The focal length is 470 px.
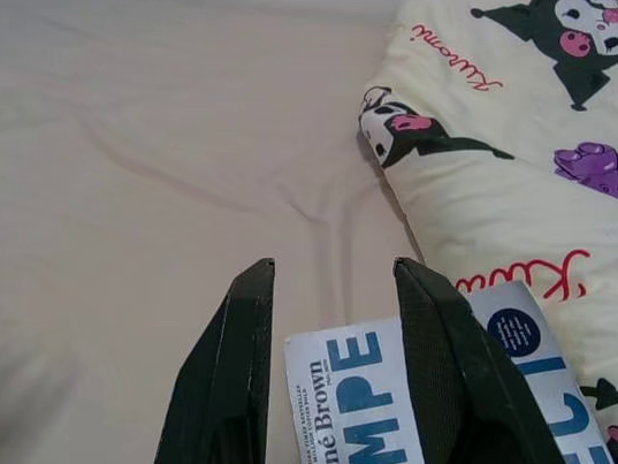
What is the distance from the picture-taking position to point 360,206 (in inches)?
20.28

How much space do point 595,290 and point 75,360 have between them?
0.403 metres

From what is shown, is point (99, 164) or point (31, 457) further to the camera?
point (99, 164)

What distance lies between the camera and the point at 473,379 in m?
0.072

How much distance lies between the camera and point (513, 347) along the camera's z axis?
330 mm

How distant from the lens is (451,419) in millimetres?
75

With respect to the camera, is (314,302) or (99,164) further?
(99,164)

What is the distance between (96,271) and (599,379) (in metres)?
0.420

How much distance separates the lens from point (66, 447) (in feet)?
1.128

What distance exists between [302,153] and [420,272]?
1.606ft

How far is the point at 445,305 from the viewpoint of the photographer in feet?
0.279

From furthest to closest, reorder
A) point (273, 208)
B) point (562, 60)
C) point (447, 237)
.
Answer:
point (562, 60), point (273, 208), point (447, 237)

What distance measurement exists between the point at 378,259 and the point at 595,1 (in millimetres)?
528

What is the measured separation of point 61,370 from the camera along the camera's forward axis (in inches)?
15.01

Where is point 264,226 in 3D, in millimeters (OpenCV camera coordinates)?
(-47, -6, 496)

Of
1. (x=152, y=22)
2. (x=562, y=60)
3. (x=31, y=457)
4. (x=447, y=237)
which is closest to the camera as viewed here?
(x=31, y=457)

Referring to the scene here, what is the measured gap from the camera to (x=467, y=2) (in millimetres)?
681

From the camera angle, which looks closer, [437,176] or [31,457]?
[31,457]

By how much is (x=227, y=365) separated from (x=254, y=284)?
0.068 ft

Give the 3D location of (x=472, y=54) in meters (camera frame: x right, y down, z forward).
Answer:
(0.220, -0.239, 0.630)

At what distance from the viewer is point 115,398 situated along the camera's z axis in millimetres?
367

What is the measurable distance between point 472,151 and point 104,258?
36.7 cm

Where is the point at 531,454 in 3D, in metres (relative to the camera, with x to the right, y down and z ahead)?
(0.029, 0.029, 0.064)
